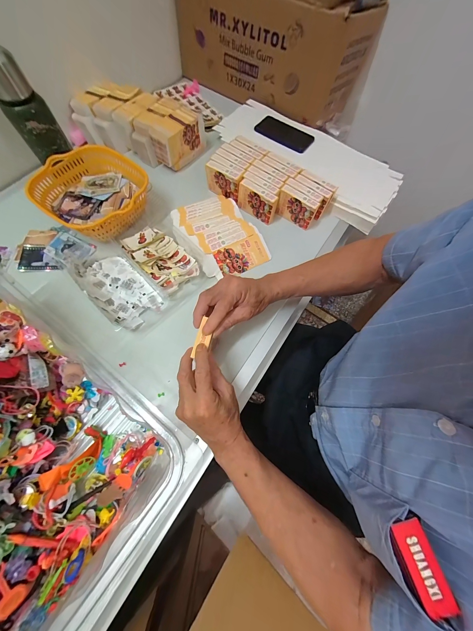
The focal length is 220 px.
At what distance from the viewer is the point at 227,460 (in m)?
0.301

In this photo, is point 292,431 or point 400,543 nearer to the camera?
point 400,543

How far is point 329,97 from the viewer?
71.3 cm

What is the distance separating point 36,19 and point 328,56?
73.6 centimetres

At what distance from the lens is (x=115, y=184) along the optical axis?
494 mm

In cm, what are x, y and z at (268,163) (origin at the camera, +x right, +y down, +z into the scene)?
(7.5, -36.2, 53.0)

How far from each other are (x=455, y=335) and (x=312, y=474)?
329 millimetres

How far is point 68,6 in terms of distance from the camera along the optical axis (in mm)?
469

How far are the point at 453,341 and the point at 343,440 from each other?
0.564ft

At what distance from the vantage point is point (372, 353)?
0.948 feet

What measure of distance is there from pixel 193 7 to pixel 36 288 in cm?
86.3

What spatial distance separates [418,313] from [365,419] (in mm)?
138

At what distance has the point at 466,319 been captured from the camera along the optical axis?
20.6 cm

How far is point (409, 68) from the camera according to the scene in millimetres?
340

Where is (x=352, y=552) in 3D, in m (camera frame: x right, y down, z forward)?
(0.133, 0.271, 0.254)

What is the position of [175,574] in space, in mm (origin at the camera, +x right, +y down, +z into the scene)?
(-115, 491, 422)

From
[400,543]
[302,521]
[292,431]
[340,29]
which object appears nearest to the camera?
[400,543]

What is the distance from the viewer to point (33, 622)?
0.249m

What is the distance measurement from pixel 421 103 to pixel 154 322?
2.105ft

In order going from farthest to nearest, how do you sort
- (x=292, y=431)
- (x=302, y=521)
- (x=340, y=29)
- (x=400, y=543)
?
(x=340, y=29), (x=292, y=431), (x=302, y=521), (x=400, y=543)

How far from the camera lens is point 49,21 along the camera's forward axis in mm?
487

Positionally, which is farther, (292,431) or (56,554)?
(292,431)

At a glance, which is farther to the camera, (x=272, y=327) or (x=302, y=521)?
(x=272, y=327)
